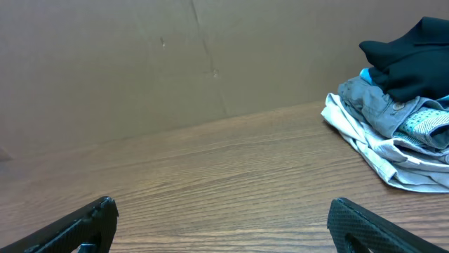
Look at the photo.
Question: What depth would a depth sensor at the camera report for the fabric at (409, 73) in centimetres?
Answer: 32.5 cm

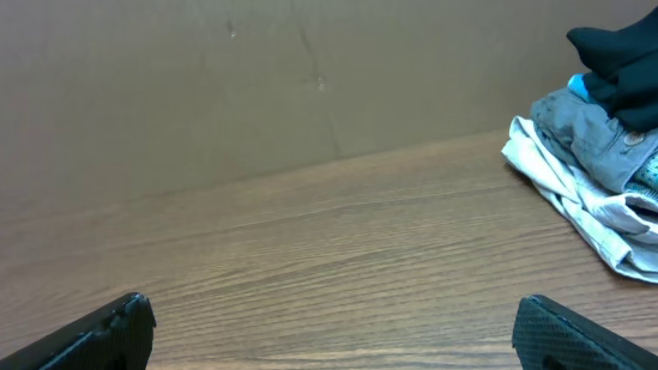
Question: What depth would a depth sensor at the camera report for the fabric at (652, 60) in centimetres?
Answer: 34.6 cm

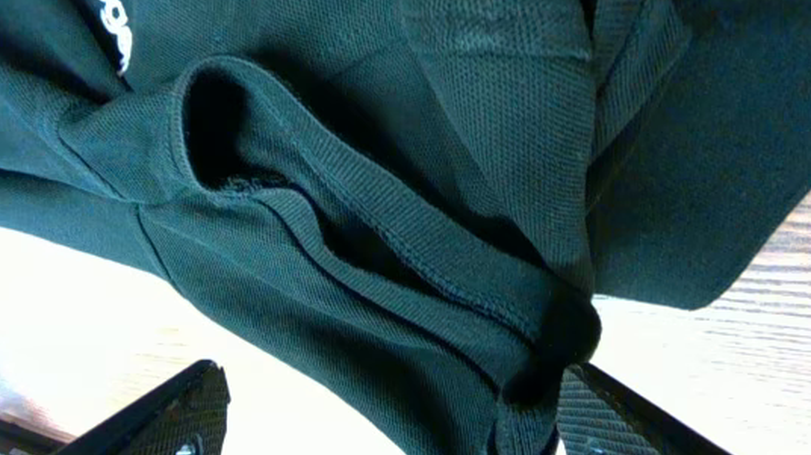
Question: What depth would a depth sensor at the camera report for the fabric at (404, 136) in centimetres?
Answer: 13.1 cm

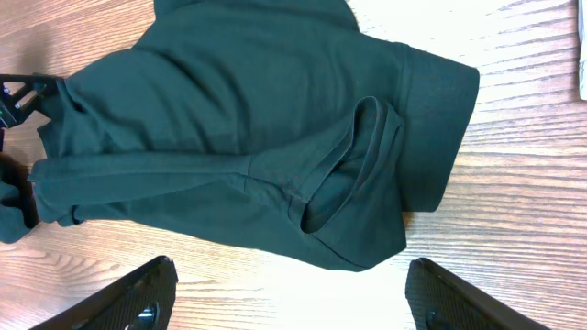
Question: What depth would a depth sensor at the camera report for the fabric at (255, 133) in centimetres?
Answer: 33.3 cm

